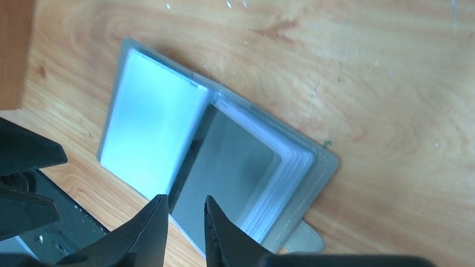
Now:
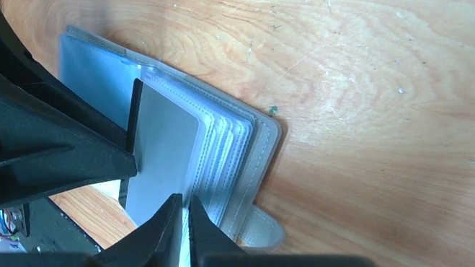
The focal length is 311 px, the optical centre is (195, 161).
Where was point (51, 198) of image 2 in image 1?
[65, 190]
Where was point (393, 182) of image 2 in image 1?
[421, 211]
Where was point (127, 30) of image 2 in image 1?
[190, 52]
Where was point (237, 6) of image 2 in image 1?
[307, 57]
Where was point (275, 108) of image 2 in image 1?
[329, 142]
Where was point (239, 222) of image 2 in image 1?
[287, 232]
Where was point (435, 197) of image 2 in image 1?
[453, 224]
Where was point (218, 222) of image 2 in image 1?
[266, 229]
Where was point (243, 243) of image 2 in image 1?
[284, 249]
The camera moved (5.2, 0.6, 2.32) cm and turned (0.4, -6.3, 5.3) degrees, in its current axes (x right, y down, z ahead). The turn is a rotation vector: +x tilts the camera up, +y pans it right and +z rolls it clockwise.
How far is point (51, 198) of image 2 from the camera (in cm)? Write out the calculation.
Match in image 1: (65, 190)
Lens distortion: small
Without the rotation = (65, 190) rotated by (-0.4, 6.3, -5.3) degrees = (107, 201)
Disparity in x = 107 − 51 = 56 px
Pixels from centre = 107 − 195 = -88 px
Depth = (focal length × move right − pixels from centre × move ahead) / disparity = (311 × 5.2 − (-88) × 2.32) / 56 = (1617.2 − (-204.16)) / 56 = 1821.36 / 56 = 32.5 cm
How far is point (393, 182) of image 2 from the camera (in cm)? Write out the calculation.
Match in image 1: (421, 211)
Lens distortion: small
Without the rotation = (421, 211) rotated by (-0.4, 6.3, -5.3) degrees = (483, 193)
Disparity in x = 483 − 393 = 90 px
Pixels from centre = 483 − 195 = 288 px
Depth = (focal length × move right − pixels from centre × move ahead) / disparity = (311 × 5.2 − 288 × 2.32) / 90 = (1617.2 − 668.16) / 90 = 949.04 / 90 = 10.5 cm
